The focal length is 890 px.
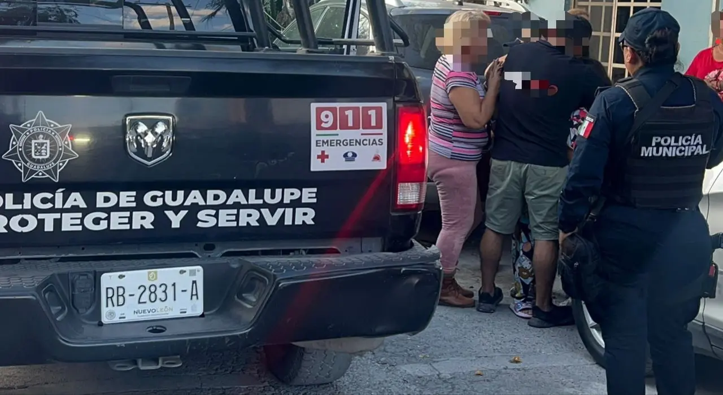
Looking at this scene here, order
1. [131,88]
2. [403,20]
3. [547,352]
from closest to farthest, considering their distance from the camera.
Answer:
[131,88] < [547,352] < [403,20]

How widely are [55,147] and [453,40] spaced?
2674 mm

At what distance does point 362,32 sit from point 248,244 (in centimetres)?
370

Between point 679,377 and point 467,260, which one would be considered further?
point 467,260

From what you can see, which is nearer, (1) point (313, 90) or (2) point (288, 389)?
(1) point (313, 90)

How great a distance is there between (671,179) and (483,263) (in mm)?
2049

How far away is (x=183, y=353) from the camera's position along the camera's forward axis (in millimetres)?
2986

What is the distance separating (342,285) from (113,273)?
0.77m

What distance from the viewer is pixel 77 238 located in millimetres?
2939

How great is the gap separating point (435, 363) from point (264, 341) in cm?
157

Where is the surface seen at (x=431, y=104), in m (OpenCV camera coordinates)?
(0.41, -0.55, 5.18)

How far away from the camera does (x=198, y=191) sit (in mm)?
3029

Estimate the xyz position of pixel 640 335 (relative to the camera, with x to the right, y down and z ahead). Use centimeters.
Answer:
(105, 52, 333)

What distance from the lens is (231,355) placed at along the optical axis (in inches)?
175

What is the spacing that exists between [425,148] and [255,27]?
136 cm

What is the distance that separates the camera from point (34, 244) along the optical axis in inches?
114

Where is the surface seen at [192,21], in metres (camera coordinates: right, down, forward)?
(-0.79, -0.82, 4.12)

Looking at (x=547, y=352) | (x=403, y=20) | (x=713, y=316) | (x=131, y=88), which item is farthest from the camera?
(x=403, y=20)

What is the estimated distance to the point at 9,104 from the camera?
9.08 feet

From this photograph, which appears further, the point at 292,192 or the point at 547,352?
the point at 547,352

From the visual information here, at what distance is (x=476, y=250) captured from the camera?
22.2ft

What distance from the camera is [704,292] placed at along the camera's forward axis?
11.2 ft

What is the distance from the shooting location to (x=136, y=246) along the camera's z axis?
9.96 ft
